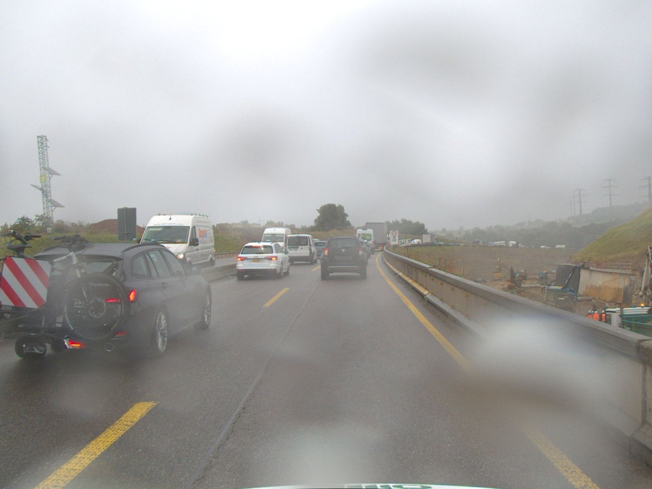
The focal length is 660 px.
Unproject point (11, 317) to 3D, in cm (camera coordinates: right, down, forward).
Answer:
(-312, 69, 661)

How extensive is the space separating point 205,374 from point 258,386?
82cm

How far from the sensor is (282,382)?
7247 millimetres

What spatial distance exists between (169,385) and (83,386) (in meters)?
0.86

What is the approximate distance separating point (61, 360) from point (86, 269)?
935 millimetres

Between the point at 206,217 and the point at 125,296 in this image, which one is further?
the point at 206,217

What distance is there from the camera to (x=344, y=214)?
1227 inches

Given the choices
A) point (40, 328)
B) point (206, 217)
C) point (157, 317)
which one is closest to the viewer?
point (40, 328)

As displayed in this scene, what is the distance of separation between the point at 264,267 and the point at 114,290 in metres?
18.1

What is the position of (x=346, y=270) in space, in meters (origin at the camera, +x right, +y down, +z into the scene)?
(0.81, 0.94, 25.10)

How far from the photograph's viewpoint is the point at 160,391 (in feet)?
23.0

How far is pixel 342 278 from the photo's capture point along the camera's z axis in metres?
25.2

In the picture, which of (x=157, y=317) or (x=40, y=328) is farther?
(x=157, y=317)

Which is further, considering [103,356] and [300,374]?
[300,374]

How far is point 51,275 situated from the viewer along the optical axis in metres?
6.81

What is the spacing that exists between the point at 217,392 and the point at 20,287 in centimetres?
224

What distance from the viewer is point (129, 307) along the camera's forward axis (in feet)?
22.9

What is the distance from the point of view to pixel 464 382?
23.7 ft

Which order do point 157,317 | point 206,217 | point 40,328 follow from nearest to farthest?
point 40,328 → point 157,317 → point 206,217

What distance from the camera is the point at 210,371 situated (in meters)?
7.77

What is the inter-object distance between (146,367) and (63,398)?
0.96 metres

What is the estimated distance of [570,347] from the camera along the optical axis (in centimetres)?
644

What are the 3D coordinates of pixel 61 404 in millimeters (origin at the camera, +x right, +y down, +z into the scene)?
(-2625, 1511, 6615)
